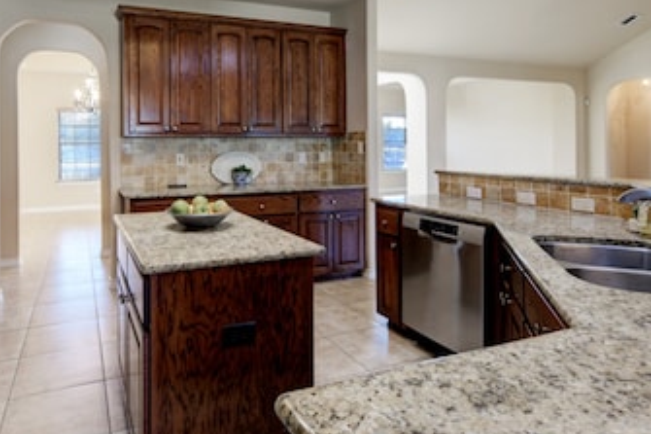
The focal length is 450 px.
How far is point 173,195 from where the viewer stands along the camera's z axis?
3.48 m

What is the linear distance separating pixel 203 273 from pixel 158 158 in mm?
2712

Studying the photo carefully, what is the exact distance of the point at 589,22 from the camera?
23.1 feet

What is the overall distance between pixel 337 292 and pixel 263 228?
2.06 metres

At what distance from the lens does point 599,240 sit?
2115mm

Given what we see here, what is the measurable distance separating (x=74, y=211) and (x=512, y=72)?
26.7ft

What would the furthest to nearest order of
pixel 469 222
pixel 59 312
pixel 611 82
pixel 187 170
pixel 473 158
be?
1. pixel 473 158
2. pixel 611 82
3. pixel 187 170
4. pixel 59 312
5. pixel 469 222

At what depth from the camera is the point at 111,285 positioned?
398 cm

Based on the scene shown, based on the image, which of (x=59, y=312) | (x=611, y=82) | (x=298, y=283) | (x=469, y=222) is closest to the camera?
(x=298, y=283)

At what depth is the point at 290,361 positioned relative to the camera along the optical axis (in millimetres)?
1766

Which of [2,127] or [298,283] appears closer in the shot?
[298,283]

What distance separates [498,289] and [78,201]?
770cm

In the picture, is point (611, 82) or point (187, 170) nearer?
point (187, 170)

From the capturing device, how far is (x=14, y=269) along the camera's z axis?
171 inches

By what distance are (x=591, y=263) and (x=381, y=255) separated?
1337 mm

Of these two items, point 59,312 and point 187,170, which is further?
point 187,170

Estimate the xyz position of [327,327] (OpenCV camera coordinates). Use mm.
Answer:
(-32, 725, 3297)

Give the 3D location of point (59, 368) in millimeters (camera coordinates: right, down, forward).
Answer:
(-1547, 862, 2537)

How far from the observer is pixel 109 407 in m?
2.24

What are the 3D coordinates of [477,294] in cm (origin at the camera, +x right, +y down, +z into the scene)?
(72, 36, 255)

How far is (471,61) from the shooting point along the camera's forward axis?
7.66m

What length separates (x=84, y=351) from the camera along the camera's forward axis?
2.76 metres

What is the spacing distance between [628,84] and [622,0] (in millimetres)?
3970
